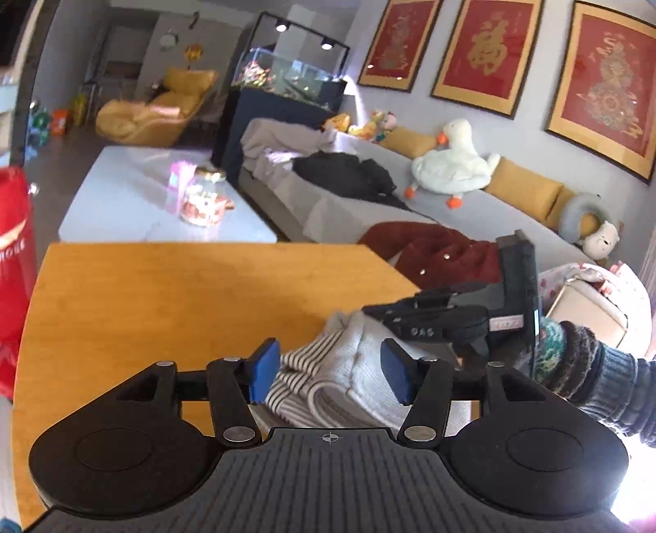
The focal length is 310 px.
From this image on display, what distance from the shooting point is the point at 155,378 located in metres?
0.086

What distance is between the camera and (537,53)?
46.39 inches

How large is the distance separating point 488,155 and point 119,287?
1913mm

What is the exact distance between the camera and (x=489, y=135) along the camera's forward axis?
156.4 centimetres

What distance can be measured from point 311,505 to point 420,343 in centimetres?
24.0

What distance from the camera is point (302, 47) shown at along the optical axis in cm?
328.0

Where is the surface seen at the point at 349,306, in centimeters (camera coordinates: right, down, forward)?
(2.9, 4.9, 42.1)

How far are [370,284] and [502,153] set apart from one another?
5.136ft

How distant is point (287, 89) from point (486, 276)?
241.5cm

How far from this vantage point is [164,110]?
1823 mm

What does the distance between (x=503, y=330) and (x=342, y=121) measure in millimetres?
2646

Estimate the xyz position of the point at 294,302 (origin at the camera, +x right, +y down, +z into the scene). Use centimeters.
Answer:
(-4.3, 4.0, 38.7)

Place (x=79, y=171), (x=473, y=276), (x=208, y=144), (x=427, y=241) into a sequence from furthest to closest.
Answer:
(x=208, y=144) > (x=79, y=171) > (x=427, y=241) > (x=473, y=276)

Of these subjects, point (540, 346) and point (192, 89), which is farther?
point (192, 89)

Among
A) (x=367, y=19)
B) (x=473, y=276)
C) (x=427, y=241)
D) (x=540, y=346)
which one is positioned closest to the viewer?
(x=540, y=346)

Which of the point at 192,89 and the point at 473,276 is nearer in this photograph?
the point at 473,276

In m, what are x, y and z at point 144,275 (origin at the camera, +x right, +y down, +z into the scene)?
(-0.221, 0.005, 0.324)

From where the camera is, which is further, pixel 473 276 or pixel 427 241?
pixel 427 241

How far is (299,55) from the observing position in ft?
10.947

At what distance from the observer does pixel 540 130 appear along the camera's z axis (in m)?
1.295

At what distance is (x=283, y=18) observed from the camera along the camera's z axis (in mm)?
2016

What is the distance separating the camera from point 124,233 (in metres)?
0.599

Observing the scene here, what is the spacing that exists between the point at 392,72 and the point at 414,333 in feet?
8.464
